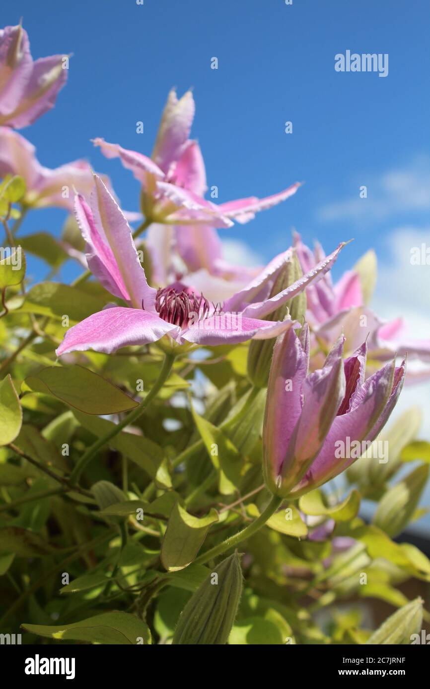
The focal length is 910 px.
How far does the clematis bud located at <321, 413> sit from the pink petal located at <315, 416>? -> 0.3 centimeters
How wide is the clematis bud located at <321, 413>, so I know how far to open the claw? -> 5.4 centimeters
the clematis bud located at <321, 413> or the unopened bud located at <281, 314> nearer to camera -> the clematis bud
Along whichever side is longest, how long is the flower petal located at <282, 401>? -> 6.2 centimeters
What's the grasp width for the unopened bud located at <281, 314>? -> 1.8 centimeters
